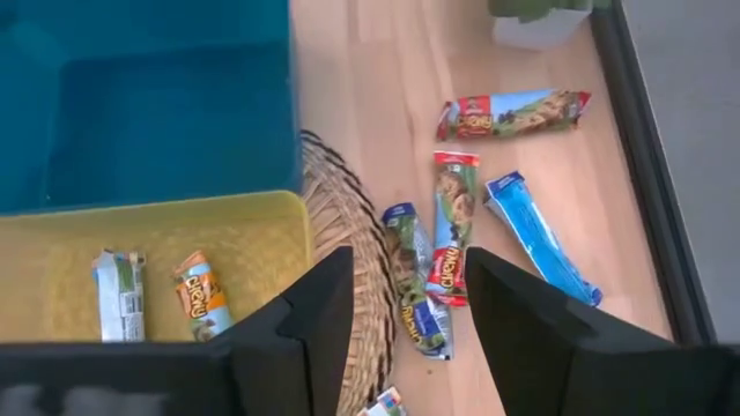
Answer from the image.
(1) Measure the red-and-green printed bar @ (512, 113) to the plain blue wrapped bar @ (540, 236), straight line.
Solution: 10.9 cm
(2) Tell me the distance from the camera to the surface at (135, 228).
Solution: 32.3 cm
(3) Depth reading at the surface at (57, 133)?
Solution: 34.8 cm
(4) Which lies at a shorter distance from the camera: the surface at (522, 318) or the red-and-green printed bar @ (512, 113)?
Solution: the surface at (522, 318)
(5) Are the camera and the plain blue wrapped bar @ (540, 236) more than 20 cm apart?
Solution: yes
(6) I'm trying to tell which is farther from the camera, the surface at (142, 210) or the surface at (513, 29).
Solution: the surface at (513, 29)
